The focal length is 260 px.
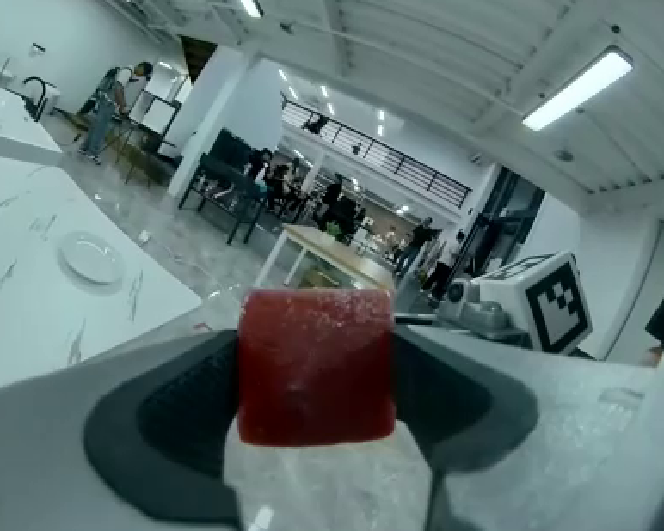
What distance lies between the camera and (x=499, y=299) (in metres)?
0.200

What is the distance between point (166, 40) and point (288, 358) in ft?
23.322

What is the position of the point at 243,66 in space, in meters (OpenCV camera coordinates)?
(-1.365, -3.024, 3.073)

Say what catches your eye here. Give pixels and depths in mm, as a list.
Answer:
- meat [312, 366]: 114 mm

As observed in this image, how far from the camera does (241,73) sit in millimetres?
3095

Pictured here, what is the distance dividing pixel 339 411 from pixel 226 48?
5.306m

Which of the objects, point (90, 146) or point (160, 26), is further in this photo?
point (160, 26)

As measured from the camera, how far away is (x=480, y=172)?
5170 mm

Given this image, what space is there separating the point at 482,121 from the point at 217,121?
372.9cm

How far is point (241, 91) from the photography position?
3357 millimetres

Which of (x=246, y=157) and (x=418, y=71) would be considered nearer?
(x=418, y=71)

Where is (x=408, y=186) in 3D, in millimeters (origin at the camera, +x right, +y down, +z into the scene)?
(1658, -1634, 5259)

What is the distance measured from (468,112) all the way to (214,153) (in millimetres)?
3932

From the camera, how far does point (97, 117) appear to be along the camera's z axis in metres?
2.342

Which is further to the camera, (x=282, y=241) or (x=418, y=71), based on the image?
(x=418, y=71)

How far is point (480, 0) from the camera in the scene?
1.155m

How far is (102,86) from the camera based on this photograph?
7.192ft

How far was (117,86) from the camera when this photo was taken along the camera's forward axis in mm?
2247
